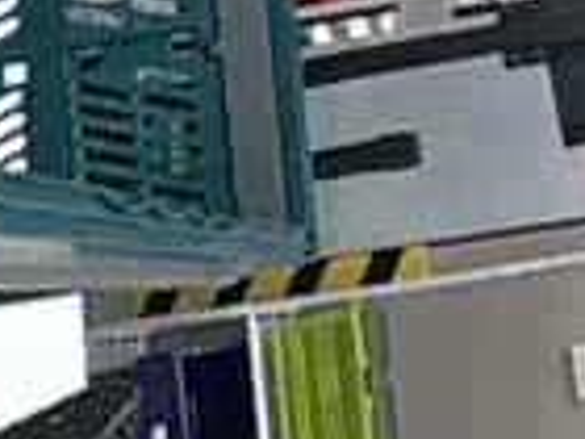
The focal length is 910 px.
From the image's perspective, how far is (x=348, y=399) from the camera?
6.304ft

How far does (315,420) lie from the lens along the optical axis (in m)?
1.94

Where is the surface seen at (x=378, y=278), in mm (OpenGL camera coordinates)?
(215, -142, -2250)

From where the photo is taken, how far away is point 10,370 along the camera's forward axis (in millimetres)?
688

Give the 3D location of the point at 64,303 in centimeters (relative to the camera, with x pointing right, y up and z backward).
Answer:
(-16.7, -6.2, -75.6)

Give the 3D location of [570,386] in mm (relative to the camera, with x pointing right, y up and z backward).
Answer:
(649, -396, -2081)

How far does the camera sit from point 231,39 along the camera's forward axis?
0.51 metres

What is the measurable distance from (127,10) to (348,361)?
146.6 centimetres

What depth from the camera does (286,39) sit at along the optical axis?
50.4 cm

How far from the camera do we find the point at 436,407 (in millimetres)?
2191

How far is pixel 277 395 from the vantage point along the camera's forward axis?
1975 mm

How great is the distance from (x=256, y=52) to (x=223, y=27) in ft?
0.08

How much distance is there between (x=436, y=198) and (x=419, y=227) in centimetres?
8.4

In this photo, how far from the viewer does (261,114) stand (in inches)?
19.78

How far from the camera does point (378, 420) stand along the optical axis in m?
2.09
